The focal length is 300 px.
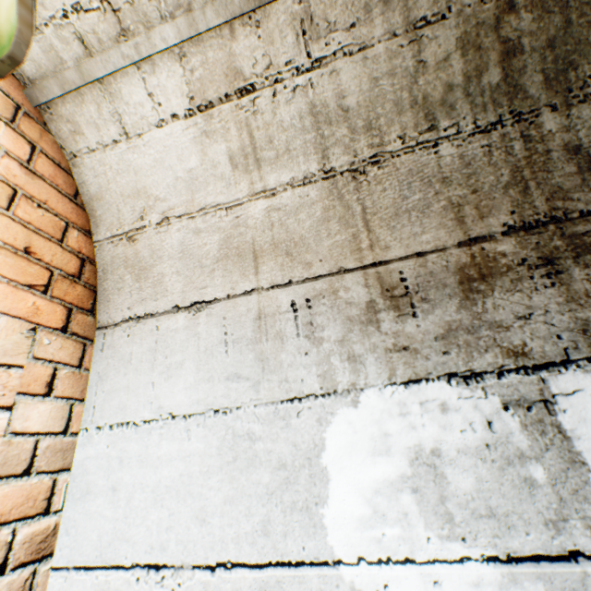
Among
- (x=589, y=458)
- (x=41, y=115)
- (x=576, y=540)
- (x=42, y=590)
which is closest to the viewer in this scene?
(x=576, y=540)

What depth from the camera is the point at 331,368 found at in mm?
783

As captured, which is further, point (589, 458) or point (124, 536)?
point (124, 536)

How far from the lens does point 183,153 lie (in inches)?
40.1

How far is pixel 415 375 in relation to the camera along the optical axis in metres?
0.72

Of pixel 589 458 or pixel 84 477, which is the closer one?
pixel 589 458

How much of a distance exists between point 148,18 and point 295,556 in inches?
57.8

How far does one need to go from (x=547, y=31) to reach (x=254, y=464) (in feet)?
4.49

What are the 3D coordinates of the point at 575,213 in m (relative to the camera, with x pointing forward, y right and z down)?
(0.75, 0.71, -0.21)

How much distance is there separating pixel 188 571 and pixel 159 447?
290mm

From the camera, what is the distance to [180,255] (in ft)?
3.40

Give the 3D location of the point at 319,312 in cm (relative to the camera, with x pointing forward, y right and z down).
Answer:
(85, 7, 5)

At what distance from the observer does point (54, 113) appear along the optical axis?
1.02 meters

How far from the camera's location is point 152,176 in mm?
1054

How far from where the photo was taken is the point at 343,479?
67 centimetres

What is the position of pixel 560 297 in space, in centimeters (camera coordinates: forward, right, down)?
(70, 62, 1)

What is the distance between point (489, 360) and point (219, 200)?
3.01ft

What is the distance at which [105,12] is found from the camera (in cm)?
86

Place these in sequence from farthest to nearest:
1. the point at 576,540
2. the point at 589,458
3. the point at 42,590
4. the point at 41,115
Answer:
the point at 41,115
the point at 42,590
the point at 589,458
the point at 576,540

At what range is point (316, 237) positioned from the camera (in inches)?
36.1

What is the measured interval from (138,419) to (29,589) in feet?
1.39

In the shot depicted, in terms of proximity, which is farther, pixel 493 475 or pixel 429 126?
pixel 429 126

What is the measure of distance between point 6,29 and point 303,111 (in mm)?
685
